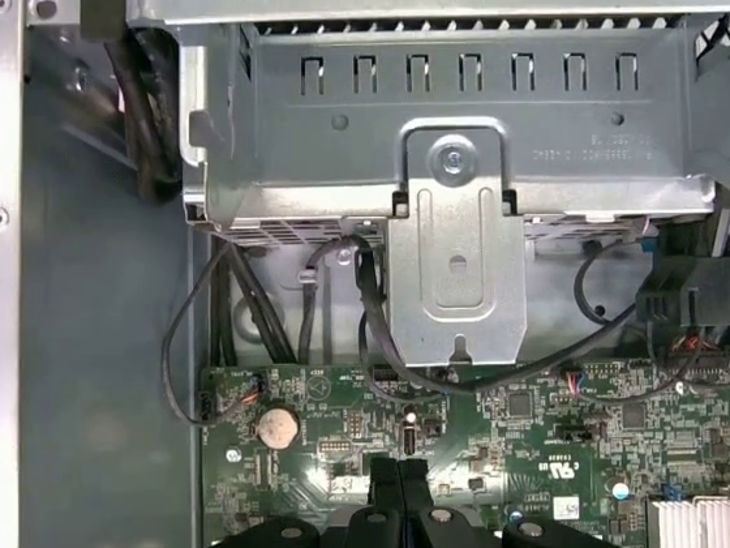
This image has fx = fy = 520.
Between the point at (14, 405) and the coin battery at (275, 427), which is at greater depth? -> coin battery at (275, 427)
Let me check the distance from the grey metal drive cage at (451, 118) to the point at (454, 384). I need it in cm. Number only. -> 11.8
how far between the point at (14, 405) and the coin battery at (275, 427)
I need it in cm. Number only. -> 15.1
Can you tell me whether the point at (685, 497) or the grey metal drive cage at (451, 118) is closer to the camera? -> grey metal drive cage at (451, 118)
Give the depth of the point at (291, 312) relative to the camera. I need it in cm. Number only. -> 28.1
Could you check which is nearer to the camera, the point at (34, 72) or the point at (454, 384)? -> point at (34, 72)
